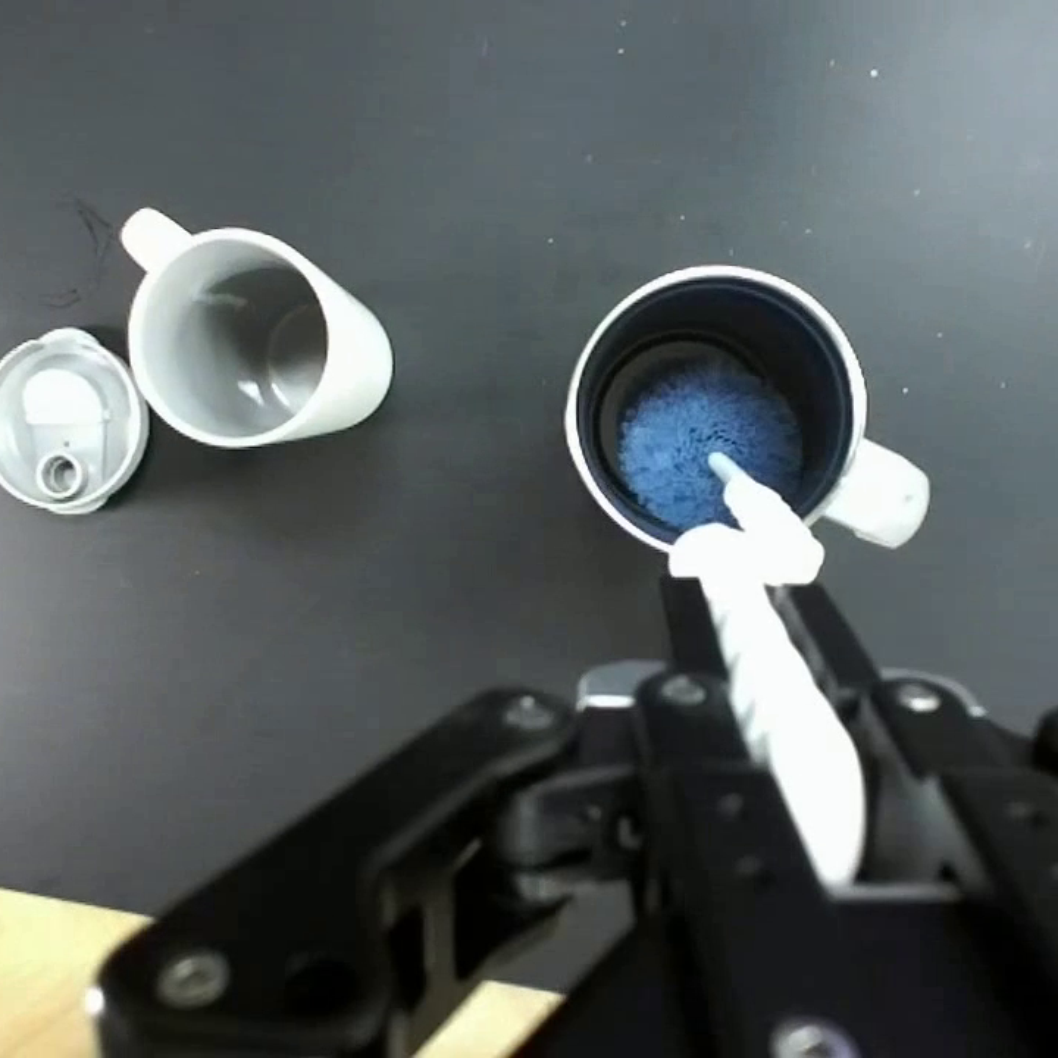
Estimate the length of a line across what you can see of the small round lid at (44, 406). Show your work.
Physical span ≈ 9.0 cm
Edge pixels: (0, 361), (122, 484)
Span in pixels = √((122 - 0)² + (484 - 361)²) = 173 px
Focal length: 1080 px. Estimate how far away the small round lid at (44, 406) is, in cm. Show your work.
Depth = focal length × physical span / span in pixels = 1080 × 9.0 / 173 = 56.2 cm
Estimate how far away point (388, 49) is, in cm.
53.5
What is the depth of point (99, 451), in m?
0.555
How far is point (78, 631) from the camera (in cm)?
57.9
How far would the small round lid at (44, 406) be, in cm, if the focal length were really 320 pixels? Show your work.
Depth = focal length × physical span / span in pixels = 320 × 9.0 / 173 = 16.6 cm
